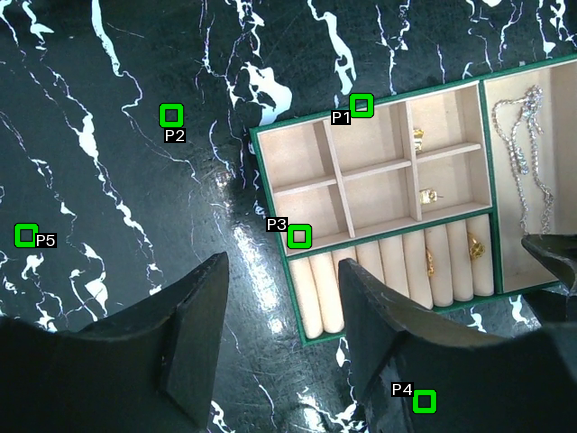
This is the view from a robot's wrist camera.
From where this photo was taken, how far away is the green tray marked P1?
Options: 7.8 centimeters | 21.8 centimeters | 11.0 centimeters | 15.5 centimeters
21.8 centimeters
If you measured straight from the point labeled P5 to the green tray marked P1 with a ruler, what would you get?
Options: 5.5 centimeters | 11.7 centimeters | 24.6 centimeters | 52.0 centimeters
24.6 centimeters
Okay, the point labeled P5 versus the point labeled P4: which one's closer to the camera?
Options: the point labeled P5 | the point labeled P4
the point labeled P4
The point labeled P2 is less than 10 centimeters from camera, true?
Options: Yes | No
No
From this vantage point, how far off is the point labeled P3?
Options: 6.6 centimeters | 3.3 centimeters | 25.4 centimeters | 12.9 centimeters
25.4 centimeters
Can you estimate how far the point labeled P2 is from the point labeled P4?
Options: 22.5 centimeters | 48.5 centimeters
22.5 centimeters
